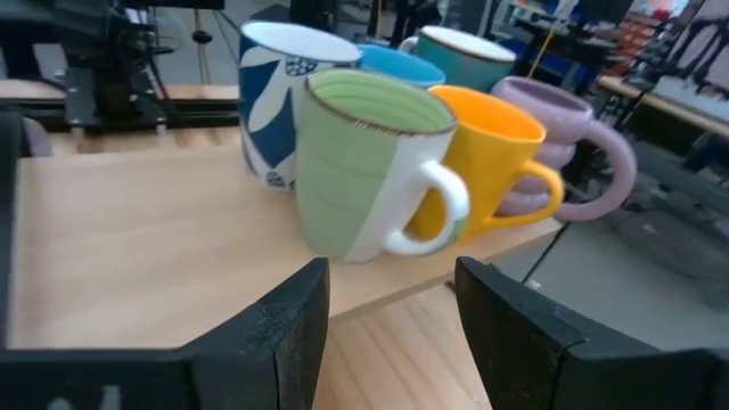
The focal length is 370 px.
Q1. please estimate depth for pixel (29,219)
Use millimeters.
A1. 213 millimeters.

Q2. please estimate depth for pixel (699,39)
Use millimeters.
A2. 2388 millimeters.

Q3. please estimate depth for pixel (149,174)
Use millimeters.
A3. 273 millimeters.

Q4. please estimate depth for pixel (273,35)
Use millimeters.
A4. 249 millimeters.

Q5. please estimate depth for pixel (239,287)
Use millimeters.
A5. 214 millimeters.

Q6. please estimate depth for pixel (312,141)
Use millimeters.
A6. 196 millimeters.

